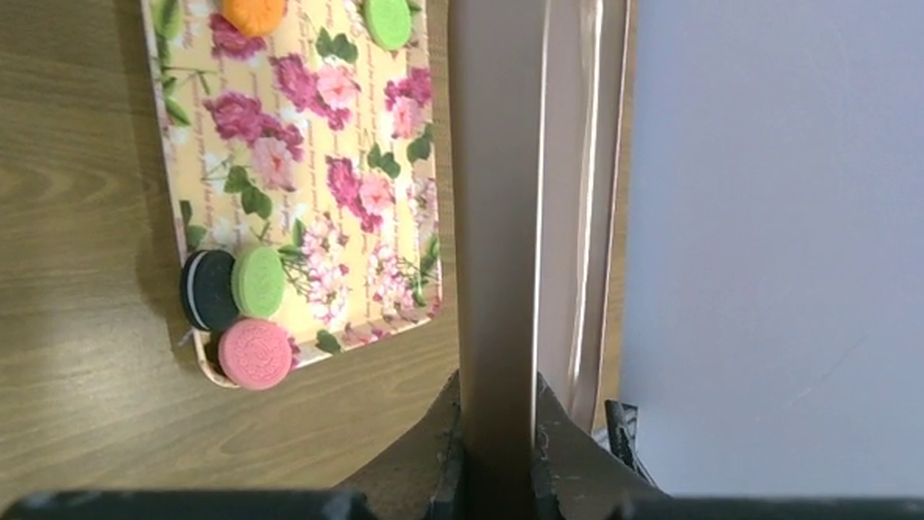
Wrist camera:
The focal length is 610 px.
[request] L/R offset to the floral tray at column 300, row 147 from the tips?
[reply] Left by 13.2 cm
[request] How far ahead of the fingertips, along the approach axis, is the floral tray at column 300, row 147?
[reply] 25.5 cm
